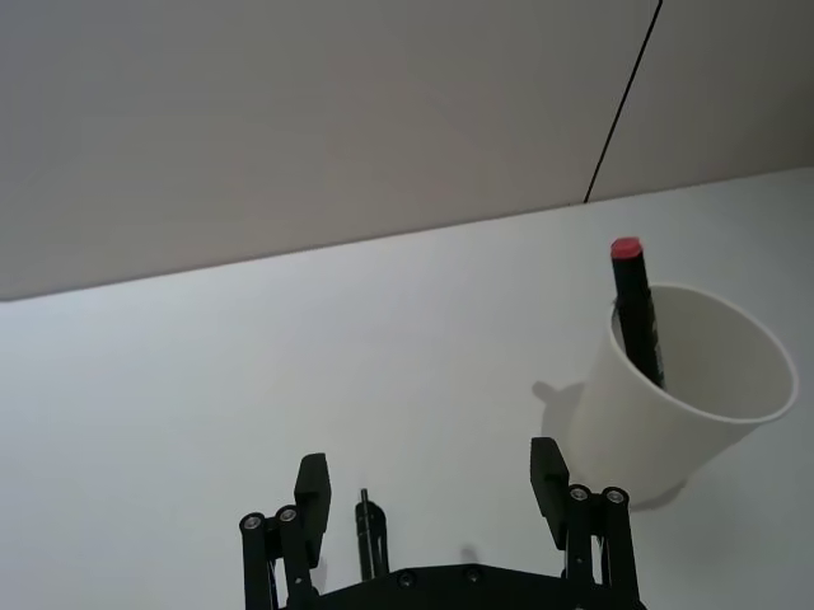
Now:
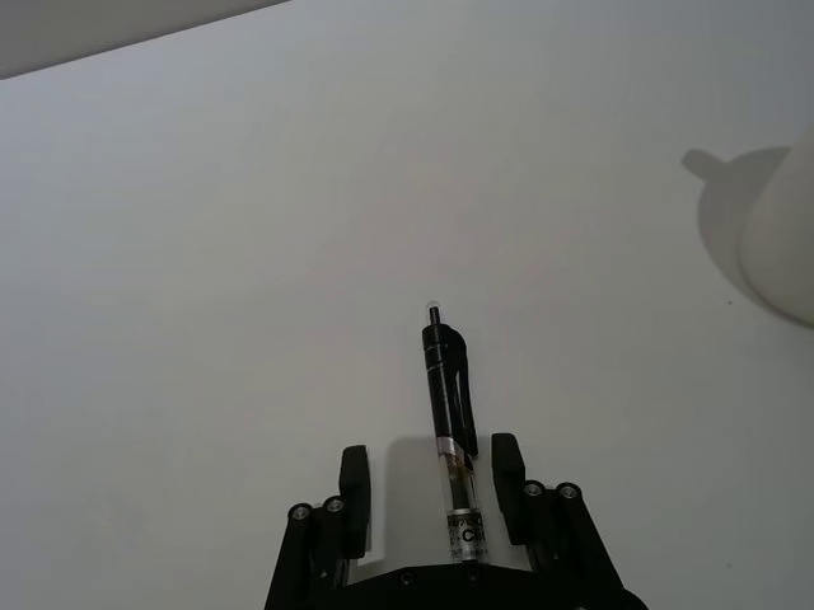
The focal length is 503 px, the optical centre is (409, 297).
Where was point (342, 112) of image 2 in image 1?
[301, 350]
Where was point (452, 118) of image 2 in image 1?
[376, 359]
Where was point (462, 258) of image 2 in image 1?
[380, 459]
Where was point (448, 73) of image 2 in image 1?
[375, 326]
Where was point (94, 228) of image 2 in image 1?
[106, 426]
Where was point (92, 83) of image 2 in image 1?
[115, 315]
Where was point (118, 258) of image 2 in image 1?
[123, 451]
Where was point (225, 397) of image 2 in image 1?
[200, 564]
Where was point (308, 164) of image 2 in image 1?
[274, 386]
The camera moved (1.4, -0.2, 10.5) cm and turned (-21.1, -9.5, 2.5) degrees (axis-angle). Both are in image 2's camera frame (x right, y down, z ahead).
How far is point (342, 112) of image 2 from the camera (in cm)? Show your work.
In image 1: (301, 350)
Lens distortion: small
With the camera's turn undone = (301, 350) rotated by (21.1, 9.5, -2.5) degrees = (383, 165)
Parallax in y = 165 - 112 = 53 px
Pixels from centre = 165 - 297 = -132 px
Depth = (focal length · move down - pixels from centre · move ahead) / parallax = (503 · (-0.2) - (-132) · 10.5) / 53 = (-100.6 - (-1386)) / 53 = 1285.4 / 53 = 24.3 cm
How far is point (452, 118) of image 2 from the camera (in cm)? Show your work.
In image 1: (376, 359)
Lens distortion: small
With the camera's turn undone = (376, 359) rotated by (21.1, 9.5, -2.5) degrees = (459, 170)
Parallax in y = 170 - 118 = 52 px
Pixels from centre = 170 - 297 = -127 px
Depth = (focal length · move down - pixels from centre · move ahead) / parallax = (503 · (-0.2) - (-127) · 10.5) / 52 = (-100.6 - (-1333.5)) / 52 = 1232.9 / 52 = 23.7 cm
